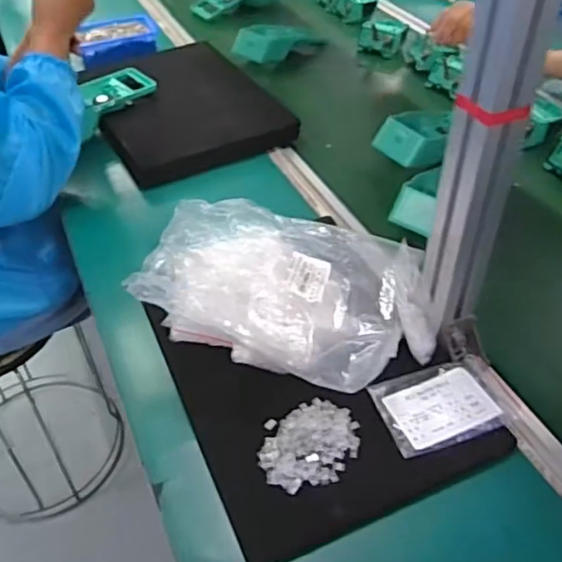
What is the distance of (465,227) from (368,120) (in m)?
0.447

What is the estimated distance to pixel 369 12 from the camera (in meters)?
1.221

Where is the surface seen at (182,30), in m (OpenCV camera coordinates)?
(-0.195, -0.496, 1.220)

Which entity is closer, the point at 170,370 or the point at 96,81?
the point at 170,370

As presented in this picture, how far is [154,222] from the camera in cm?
78.9

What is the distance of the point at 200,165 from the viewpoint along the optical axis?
88.5 centimetres

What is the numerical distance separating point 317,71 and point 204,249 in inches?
23.02

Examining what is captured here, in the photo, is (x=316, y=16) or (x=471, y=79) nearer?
(x=471, y=79)

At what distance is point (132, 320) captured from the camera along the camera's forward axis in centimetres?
65.3

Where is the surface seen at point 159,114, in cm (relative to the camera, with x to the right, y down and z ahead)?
(-18.2, -24.9, 92.2)

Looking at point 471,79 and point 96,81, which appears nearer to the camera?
point 471,79

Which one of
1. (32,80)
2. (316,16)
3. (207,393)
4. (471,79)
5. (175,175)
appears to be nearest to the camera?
(471,79)

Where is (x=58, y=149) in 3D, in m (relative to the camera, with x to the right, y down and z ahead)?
(-0.279, -0.165, 0.773)

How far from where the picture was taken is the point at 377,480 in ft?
1.700

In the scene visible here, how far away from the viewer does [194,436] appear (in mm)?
556

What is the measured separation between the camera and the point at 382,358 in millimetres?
548

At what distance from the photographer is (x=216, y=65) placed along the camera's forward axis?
3.329 ft

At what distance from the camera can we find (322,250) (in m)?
0.654

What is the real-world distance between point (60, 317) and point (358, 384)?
65.0cm

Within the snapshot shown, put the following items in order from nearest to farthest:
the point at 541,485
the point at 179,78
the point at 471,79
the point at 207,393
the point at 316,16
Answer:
the point at 471,79
the point at 541,485
the point at 207,393
the point at 179,78
the point at 316,16

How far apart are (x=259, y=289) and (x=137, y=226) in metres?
0.250

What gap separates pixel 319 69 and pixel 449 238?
0.653 meters

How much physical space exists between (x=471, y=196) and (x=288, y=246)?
20.7cm
